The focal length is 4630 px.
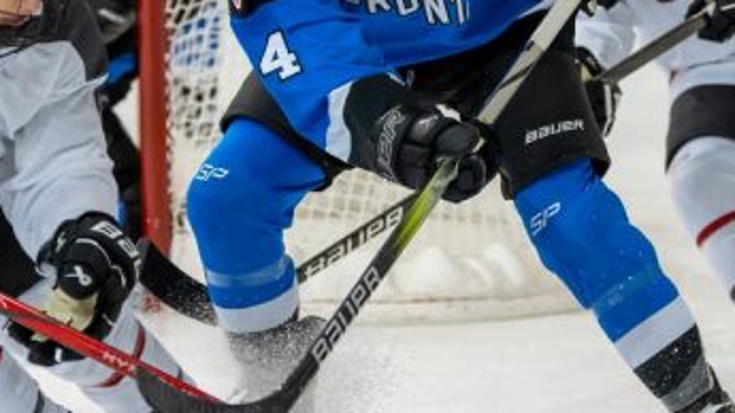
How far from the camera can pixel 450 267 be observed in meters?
8.74

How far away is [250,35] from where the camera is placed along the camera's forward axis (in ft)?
19.9

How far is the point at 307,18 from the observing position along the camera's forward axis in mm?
5975

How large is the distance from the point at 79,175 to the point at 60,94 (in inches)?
4.5

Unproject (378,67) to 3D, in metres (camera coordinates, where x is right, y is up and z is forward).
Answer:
(0.01, 0.18, 5.94)

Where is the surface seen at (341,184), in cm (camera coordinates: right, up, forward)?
(-5, 4, 917)

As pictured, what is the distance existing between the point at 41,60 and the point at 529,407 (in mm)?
1786

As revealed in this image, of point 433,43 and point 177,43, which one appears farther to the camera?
point 177,43

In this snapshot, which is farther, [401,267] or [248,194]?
[401,267]

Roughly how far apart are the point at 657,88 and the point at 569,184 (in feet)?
25.4

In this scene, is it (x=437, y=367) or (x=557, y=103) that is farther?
(x=437, y=367)

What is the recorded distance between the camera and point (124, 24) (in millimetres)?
9513

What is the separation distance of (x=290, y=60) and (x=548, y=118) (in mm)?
401

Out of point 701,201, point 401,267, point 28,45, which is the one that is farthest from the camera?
point 401,267

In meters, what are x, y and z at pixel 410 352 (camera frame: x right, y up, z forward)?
(0.07, -0.26, 8.15)

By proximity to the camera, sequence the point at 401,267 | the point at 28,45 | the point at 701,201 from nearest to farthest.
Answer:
1. the point at 28,45
2. the point at 701,201
3. the point at 401,267

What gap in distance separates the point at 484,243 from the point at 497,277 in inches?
14.3

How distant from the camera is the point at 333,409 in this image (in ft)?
22.5

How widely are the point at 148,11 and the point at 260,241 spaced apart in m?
2.72

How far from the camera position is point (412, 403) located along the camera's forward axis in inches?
298

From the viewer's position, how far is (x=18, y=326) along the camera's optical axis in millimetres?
5802

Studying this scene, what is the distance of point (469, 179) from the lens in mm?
5840

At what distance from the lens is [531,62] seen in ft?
20.1
